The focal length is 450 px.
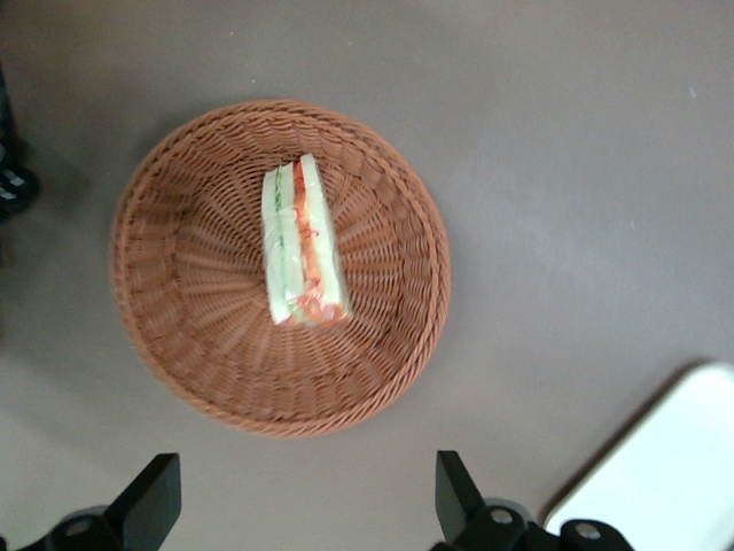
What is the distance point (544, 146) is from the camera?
0.397 m

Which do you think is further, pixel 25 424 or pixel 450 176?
pixel 25 424

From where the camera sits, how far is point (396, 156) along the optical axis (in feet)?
1.142

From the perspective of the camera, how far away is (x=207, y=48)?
0.385m

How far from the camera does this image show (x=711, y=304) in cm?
42.7

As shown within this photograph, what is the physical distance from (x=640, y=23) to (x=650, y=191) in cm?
14.1

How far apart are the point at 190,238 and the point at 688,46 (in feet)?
1.525

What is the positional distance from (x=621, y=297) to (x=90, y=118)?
52.4cm

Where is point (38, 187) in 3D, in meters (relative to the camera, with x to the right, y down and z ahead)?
(-0.311, -0.088, 0.414)

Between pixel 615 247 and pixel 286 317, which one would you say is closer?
pixel 286 317

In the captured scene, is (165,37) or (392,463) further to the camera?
(392,463)

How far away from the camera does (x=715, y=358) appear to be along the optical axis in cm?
44.0

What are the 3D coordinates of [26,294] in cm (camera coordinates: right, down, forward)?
(-34.3, 1.3, 44.1)

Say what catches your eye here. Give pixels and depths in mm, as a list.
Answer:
- basket (194, 343): 427 mm
- sandwich (301, 247): 323 mm

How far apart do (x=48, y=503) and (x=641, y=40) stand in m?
0.755

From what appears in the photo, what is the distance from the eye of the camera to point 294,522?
49.5cm

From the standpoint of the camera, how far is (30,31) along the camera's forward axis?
386mm

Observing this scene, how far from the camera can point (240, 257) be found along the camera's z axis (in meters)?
0.410
